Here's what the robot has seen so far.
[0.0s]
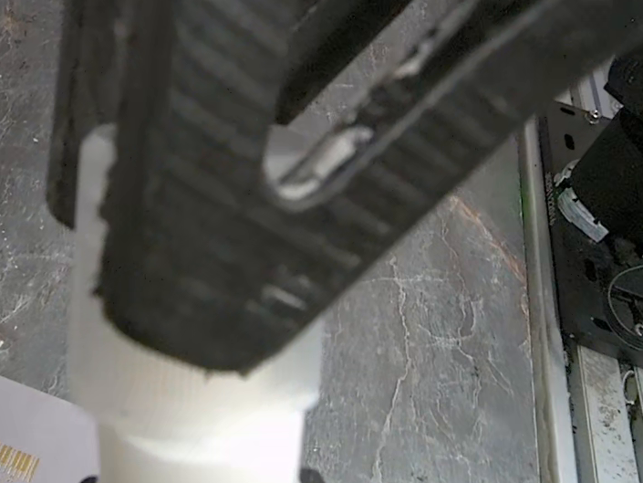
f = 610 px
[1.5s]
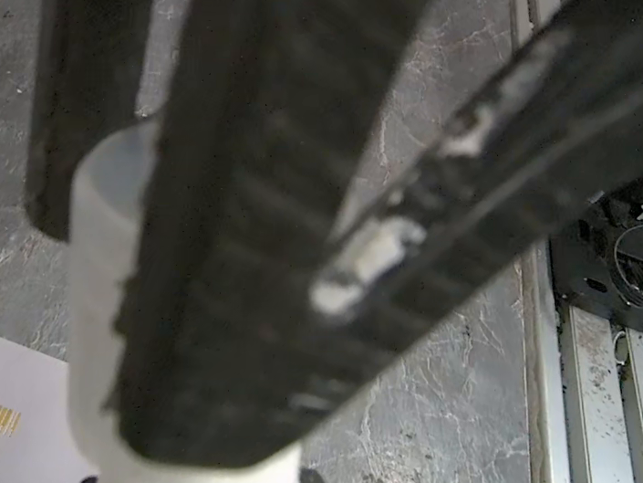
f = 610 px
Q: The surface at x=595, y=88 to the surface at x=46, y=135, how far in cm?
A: around 4.6cm
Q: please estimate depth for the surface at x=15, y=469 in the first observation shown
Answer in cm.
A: around 23.5cm
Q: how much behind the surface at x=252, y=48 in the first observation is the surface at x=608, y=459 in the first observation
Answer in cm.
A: around 29.4cm
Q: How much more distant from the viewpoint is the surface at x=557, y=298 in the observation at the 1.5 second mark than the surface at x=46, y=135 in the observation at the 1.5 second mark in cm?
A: around 31.1cm
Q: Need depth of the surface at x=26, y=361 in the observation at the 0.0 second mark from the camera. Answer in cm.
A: around 26.1cm
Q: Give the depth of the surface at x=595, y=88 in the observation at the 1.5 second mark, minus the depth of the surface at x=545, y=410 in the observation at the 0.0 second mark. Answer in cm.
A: -29.3cm
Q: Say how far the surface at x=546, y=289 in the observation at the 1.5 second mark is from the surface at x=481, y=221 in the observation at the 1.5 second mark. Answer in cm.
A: around 33.5cm
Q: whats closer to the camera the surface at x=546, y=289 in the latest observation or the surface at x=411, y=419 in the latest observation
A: the surface at x=411, y=419 in the latest observation
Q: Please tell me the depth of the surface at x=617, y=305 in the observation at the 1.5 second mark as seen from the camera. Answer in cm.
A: around 36.1cm
